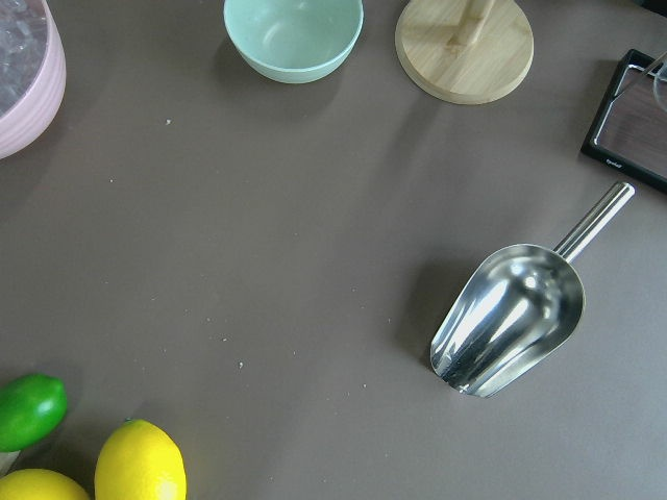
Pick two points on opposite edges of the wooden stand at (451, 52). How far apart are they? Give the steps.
Actual span ≈ 14.6 cm
Edge pixels: (397, 52), (533, 52)
Apparent span = 533 - 397 = 136 px
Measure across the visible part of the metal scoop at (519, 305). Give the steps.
Actual span ≈ 23.6 cm
Edge pixels: (454, 387), (619, 182)
Apparent span = √((619 - 454)² + (387 - 182)²) = 263 px
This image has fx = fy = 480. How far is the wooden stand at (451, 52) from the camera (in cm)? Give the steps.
Distance = focal length × actual span / apparent span = 480 × 14.6 / 136 = 51.5 cm
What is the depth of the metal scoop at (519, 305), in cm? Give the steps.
Distance = focal length × actual span / apparent span = 480 × 23.6 / 263 = 43.1 cm
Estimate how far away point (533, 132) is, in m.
0.505
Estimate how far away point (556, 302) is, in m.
0.429
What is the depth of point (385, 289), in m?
0.459
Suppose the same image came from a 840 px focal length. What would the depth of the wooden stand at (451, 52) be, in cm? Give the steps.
Distance = focal length × actual span / apparent span = 840 × 14.6 / 136 = 90.2 cm
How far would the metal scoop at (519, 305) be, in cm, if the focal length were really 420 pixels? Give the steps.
Distance = focal length × actual span / apparent span = 420 × 23.6 / 263 = 37.7 cm
